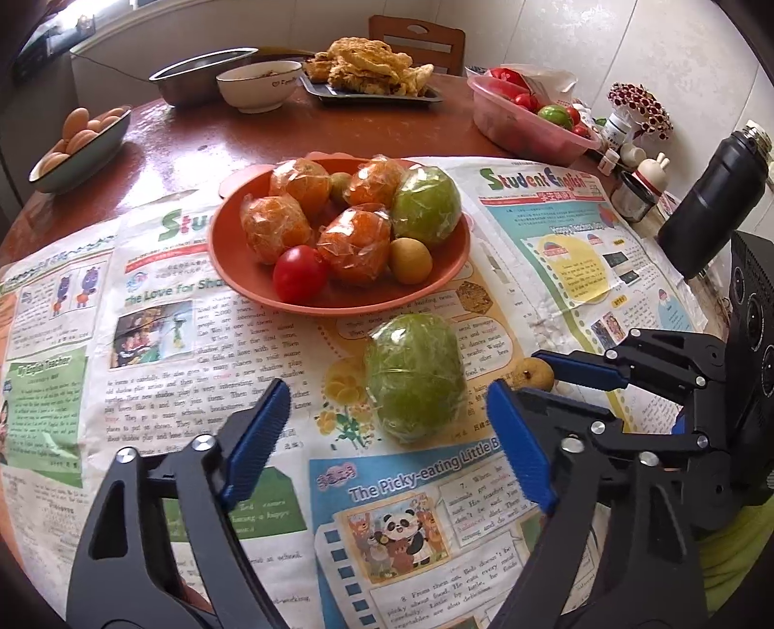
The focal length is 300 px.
larger camera distance the green fruit at column 415, row 374 or the red tomato at column 299, row 276: The red tomato
the green fruit at column 415, row 374 - width: 0.041 m
gripper opening for the red tomato at column 299, row 276: 0.028 m
depth at the orange plate: 0.147 m
